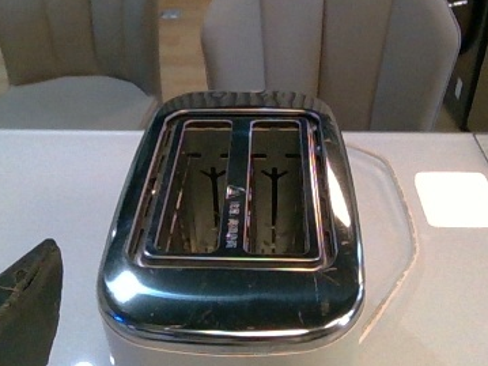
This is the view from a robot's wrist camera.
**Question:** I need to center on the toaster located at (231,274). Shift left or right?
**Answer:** Left, I think.

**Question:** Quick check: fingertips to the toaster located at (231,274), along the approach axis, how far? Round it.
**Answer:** 14 centimeters along the approach axis.

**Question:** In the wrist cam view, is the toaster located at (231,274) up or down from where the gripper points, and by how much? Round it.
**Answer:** That's 14 centimeters down, gripper frame.

